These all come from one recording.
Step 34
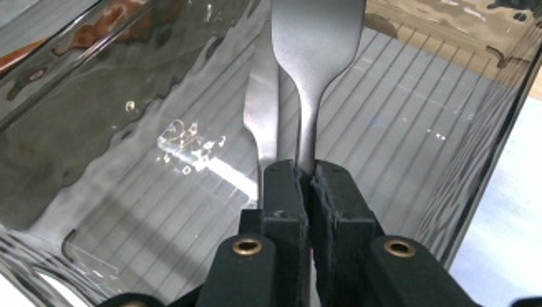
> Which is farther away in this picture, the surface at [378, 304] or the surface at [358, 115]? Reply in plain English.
Looks like the surface at [358, 115].
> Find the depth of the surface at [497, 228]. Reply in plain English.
0.182 meters.
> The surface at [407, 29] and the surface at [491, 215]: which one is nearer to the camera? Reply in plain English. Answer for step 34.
Looks like the surface at [491, 215].
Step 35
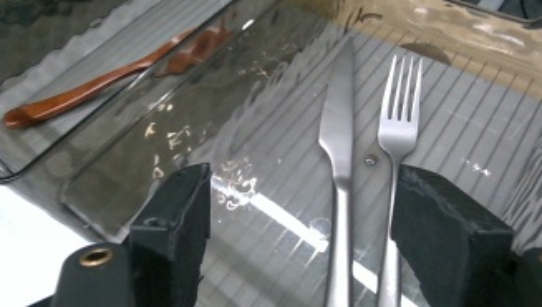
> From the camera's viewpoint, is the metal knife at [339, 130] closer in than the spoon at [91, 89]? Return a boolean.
True
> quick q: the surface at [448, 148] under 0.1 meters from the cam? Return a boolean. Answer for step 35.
False
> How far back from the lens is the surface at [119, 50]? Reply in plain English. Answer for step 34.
Roughly 0.181 meters from the viewpoint.
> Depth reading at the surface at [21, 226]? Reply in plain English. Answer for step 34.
About 0.188 meters.
